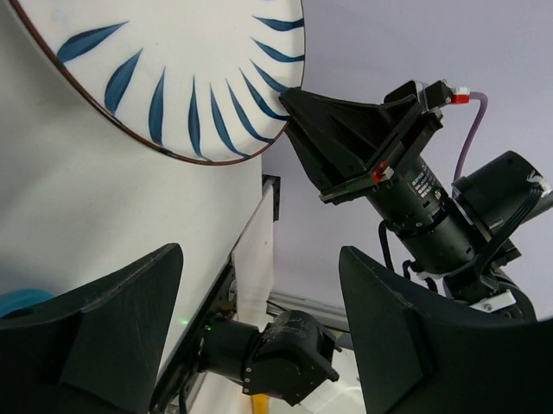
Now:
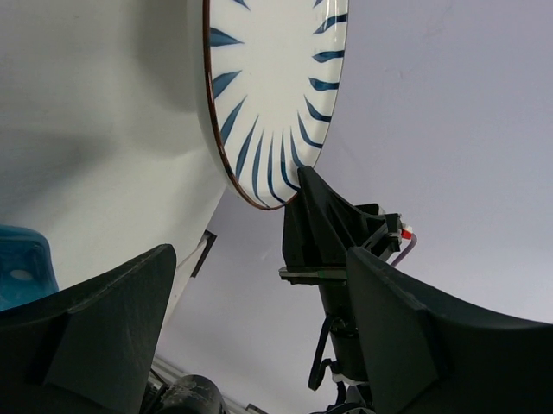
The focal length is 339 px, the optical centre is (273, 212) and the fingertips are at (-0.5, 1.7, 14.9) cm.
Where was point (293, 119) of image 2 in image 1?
[249, 49]
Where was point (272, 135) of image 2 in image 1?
[227, 82]
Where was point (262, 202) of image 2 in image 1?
[240, 154]
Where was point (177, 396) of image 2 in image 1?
[272, 334]
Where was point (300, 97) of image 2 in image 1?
[247, 21]
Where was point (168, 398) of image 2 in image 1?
[266, 337]
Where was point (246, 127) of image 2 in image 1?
[184, 96]
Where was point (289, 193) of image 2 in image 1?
[278, 126]
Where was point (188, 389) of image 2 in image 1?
[281, 325]
